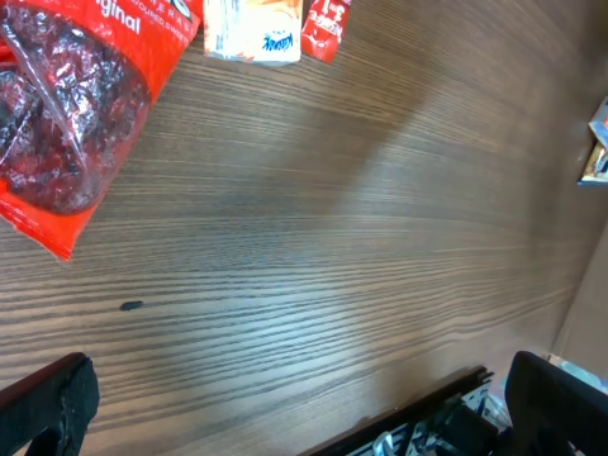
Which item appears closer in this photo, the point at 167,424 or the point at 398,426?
the point at 167,424

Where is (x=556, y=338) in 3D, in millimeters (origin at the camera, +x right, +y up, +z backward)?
(591, -259, -955)

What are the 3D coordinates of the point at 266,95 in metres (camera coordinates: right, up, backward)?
(-0.023, 0.083, -0.256)

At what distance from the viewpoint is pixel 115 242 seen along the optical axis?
0.228 m

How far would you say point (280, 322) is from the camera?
0.336 metres

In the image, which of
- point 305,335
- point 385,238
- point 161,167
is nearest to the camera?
point 161,167

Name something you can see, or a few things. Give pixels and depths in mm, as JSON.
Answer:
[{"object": "bag", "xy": [36, 107], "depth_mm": 147}]

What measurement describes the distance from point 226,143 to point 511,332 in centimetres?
67.3

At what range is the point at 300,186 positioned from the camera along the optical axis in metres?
0.300

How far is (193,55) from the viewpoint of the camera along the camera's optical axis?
22.0cm

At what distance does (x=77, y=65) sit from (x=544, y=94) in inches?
20.49

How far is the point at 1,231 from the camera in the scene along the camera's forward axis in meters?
0.192

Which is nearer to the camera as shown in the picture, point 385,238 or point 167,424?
point 167,424

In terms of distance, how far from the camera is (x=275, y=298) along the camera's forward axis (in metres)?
0.323

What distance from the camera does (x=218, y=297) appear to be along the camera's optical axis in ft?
0.940

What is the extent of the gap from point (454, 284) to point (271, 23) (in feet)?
1.340

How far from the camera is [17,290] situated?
20.4cm

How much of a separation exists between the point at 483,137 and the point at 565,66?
0.596 ft
